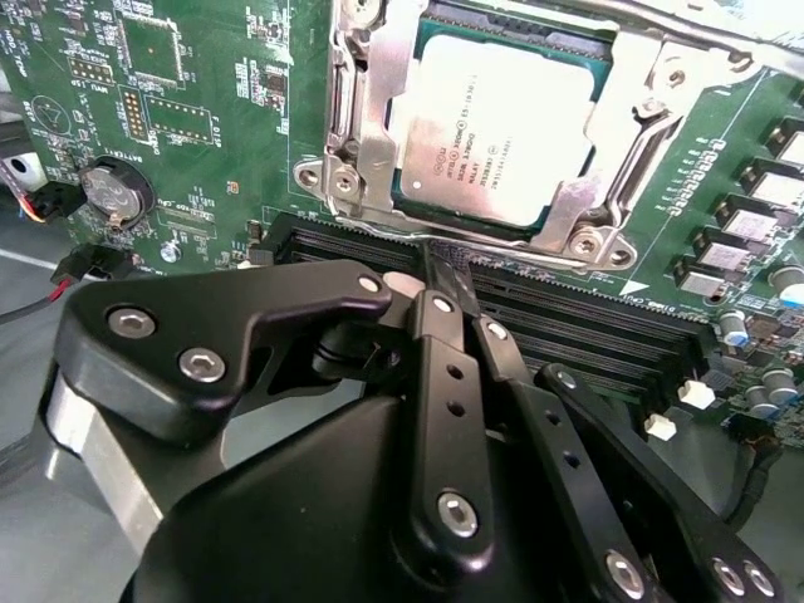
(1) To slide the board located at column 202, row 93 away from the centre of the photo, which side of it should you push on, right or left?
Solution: right
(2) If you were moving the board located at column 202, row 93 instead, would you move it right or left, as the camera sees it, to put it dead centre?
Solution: right
